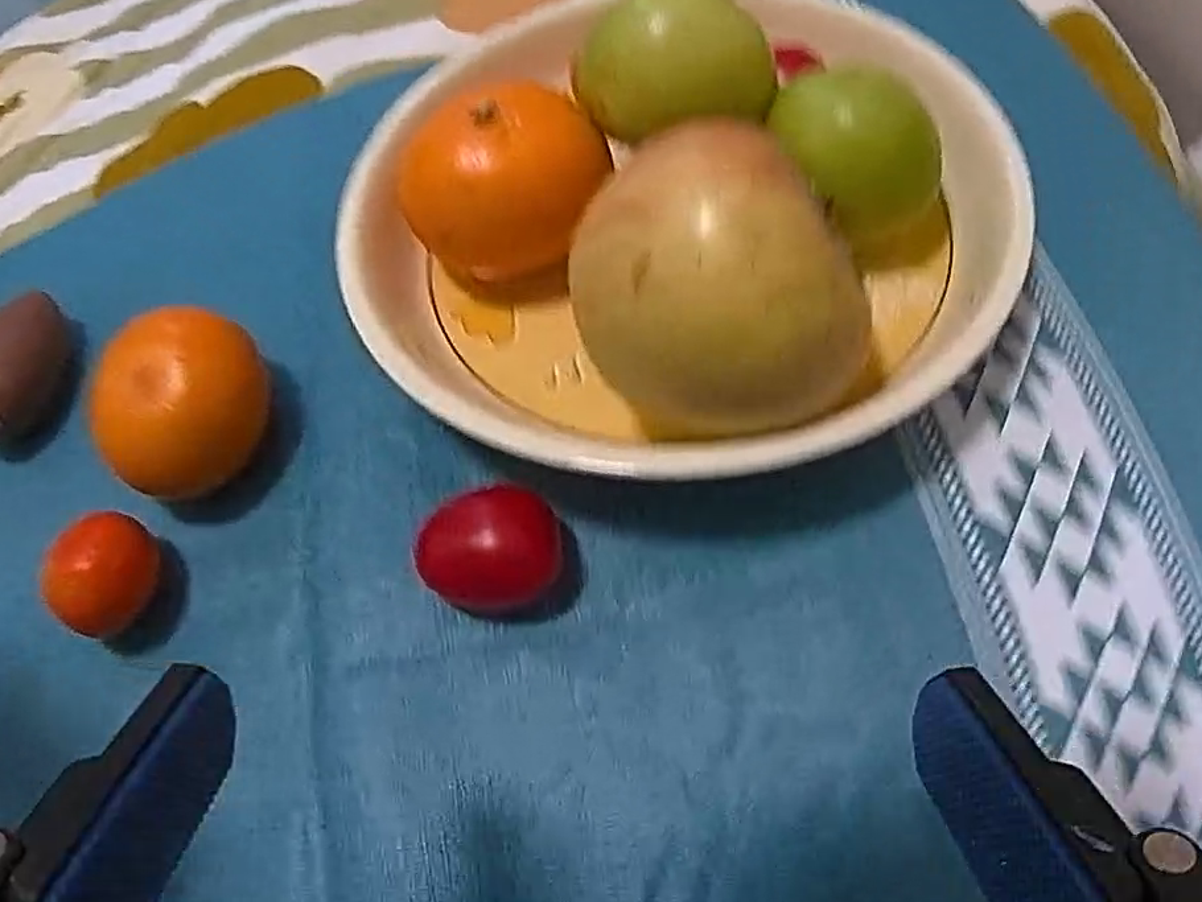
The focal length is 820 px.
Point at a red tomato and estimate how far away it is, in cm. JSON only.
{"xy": [488, 550], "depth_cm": 18.1}
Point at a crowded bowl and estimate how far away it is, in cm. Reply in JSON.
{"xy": [993, 164], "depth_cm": 19.7}
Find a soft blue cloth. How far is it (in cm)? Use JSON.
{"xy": [567, 864], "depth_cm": 16.5}
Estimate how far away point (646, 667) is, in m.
0.18
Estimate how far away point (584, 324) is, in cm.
17.2
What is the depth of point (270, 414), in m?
0.24
